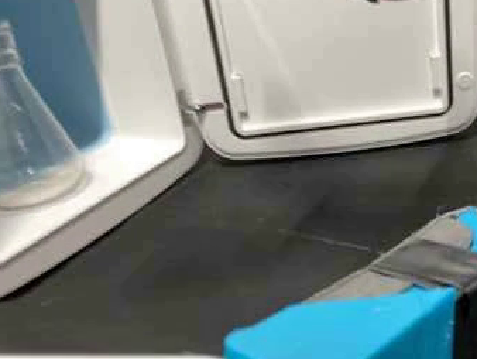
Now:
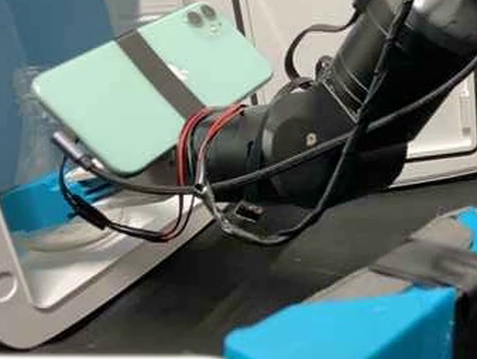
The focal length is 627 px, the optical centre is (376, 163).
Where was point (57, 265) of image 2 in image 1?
[11, 222]
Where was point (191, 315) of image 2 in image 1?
[149, 274]
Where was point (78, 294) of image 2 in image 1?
[32, 252]
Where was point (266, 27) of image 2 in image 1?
out of view
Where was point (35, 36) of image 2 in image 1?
out of view
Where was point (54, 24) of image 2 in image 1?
out of view
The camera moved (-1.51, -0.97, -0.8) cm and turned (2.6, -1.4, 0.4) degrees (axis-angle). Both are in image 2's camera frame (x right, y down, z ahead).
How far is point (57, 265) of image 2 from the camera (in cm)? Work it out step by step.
Same point in image 1: (11, 222)
Lens distortion: too large to triangulate
Depth by eye: about 47.0 cm
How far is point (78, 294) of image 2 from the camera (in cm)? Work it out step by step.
Same point in image 1: (32, 252)
Lens distortion: too large to triangulate
Depth by eye: about 44.0 cm
